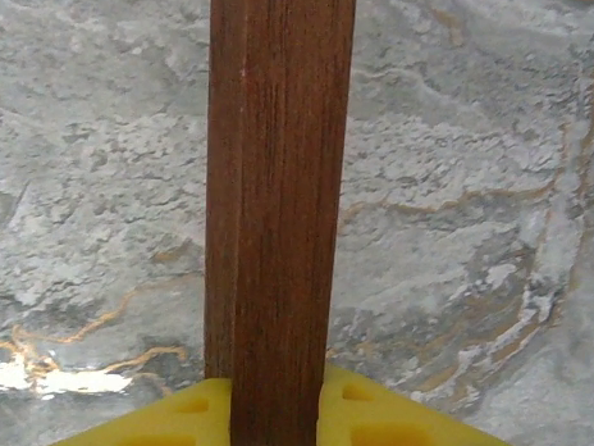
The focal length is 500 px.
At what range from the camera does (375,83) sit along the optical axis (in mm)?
122

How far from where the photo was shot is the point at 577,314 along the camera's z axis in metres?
0.15

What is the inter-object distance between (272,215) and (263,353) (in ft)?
0.07

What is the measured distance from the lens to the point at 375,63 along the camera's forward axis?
12.1 cm

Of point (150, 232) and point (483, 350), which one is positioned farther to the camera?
point (483, 350)

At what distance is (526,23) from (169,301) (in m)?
0.11

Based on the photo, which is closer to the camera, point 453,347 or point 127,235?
point 127,235

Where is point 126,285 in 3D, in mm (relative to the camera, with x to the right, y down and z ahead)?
(-44, 16, 126)

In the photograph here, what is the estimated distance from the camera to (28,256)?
0.393 ft

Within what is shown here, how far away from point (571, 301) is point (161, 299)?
0.12 m

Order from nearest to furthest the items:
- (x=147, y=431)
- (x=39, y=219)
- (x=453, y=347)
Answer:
1. (x=147, y=431)
2. (x=39, y=219)
3. (x=453, y=347)

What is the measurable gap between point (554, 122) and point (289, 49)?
0.09m

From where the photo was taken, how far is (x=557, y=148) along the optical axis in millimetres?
135

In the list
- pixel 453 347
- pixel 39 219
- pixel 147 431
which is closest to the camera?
pixel 147 431

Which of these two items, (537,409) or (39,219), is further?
(537,409)

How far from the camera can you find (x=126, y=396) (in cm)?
13.4

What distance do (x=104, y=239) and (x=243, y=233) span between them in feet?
0.21

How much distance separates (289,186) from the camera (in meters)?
0.07

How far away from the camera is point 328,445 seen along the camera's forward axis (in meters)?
0.07

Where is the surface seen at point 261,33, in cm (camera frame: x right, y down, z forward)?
(-0.5, -2.5, 6.6)

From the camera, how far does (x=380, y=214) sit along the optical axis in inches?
5.19

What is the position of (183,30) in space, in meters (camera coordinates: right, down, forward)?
(-0.026, -0.044, 0.112)

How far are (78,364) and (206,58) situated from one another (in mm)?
86
